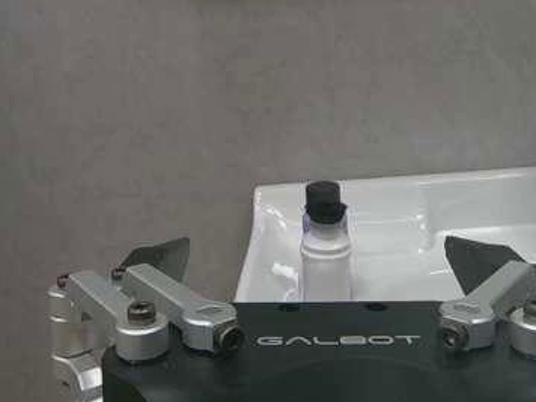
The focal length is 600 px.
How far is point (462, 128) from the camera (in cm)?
75.0
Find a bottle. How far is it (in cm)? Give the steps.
Position in the image: (324, 249)
Opposite edges: (301, 240), (350, 240)
Apparent size = 350 - 301 = 49 px
Actual size ≈ 3.6 cm
Distance from the camera = focal length · actual size / apparent size = 600 · 3.6 / 49 = 44.1 cm
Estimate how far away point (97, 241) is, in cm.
79.6
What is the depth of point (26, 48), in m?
0.746
